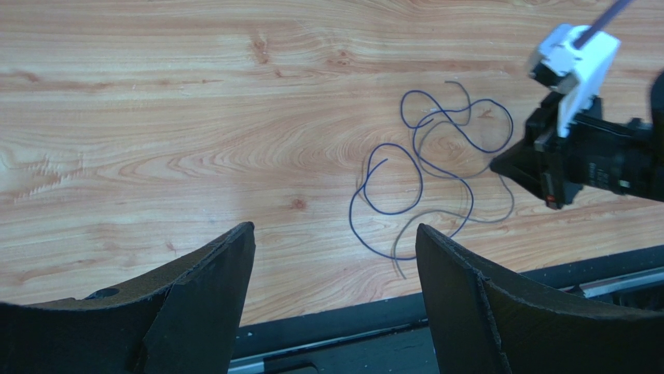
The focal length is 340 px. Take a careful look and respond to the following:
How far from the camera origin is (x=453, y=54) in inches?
16.40

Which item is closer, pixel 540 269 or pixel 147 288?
pixel 147 288

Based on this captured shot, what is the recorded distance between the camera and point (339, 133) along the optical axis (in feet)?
1.226

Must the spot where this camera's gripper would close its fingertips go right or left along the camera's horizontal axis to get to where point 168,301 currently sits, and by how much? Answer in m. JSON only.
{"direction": "left", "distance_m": 0.036}

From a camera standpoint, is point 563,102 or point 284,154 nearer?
point 563,102

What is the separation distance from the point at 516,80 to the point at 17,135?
21.63 inches

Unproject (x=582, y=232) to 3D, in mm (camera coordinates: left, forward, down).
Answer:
(-331, 449, 57)

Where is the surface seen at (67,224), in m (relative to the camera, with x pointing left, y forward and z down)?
(0.247, 0.304, 0.031)

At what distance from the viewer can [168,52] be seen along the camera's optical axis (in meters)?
0.335

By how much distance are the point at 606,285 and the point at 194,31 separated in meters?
0.601

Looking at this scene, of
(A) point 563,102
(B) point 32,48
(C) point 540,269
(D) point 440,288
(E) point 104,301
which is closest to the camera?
(E) point 104,301

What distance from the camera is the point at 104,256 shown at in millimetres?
310

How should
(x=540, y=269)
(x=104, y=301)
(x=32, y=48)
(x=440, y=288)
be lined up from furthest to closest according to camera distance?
(x=540, y=269) > (x=32, y=48) > (x=440, y=288) > (x=104, y=301)

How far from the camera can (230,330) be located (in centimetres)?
11.5

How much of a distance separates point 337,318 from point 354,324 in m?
0.021

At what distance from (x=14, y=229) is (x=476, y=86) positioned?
0.507m

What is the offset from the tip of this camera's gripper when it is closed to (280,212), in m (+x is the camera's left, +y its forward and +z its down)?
(0.058, 0.204, 0.005)

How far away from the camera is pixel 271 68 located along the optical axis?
36.0 centimetres

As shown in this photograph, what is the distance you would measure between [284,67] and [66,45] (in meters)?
0.204

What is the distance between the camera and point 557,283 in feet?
1.441

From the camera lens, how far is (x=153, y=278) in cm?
8.5

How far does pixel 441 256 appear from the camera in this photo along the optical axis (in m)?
0.113

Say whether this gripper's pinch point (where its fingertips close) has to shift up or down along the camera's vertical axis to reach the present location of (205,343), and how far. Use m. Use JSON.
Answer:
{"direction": "down", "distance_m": 0.024}

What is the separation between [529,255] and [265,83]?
1.257 ft

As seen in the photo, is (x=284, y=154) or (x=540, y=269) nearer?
(x=284, y=154)

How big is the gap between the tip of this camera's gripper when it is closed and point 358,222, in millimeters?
226

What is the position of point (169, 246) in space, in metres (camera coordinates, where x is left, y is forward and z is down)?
(0.162, 0.324, 0.054)
